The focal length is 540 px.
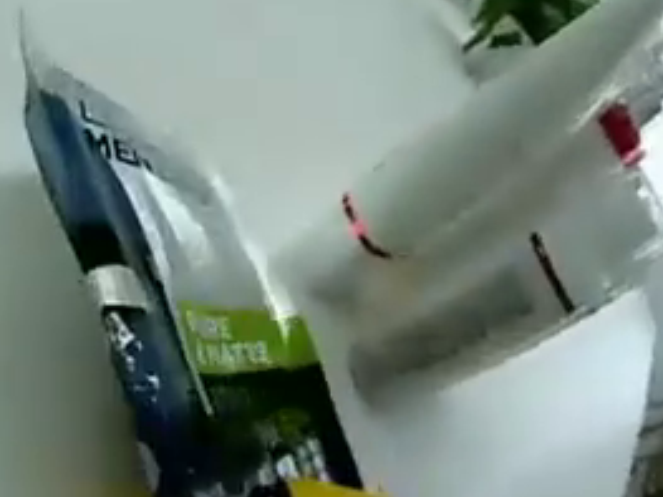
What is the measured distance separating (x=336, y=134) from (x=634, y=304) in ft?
3.766

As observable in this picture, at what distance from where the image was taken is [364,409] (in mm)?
195

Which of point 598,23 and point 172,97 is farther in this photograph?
point 172,97

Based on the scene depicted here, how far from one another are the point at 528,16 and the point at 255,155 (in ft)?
2.575

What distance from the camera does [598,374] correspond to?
52.3 centimetres

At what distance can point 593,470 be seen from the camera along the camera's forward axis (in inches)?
14.72

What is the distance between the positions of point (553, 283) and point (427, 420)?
10.1 centimetres

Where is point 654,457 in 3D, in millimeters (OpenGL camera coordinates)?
(1357, -828, -1772)

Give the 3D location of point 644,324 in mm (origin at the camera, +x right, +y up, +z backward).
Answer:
(793, -186, -1166)

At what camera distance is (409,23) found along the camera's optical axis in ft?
2.356

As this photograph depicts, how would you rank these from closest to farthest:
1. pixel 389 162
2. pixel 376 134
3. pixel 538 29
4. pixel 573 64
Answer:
pixel 573 64 → pixel 389 162 → pixel 376 134 → pixel 538 29

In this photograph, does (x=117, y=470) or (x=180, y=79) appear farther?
(x=180, y=79)

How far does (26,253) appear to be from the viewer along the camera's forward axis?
12.3cm

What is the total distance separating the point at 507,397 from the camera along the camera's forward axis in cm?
30.2

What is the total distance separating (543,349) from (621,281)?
272 mm

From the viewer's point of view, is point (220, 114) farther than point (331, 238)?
Yes

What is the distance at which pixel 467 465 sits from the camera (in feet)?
0.762

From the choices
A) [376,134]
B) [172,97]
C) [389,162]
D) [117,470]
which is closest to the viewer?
[117,470]

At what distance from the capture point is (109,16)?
8.09 inches

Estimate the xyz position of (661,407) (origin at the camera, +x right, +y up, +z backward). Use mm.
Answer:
(1413, -645, -1857)

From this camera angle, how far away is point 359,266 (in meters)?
0.187

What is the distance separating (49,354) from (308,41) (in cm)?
30.7

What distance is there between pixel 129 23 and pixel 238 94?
0.205 feet
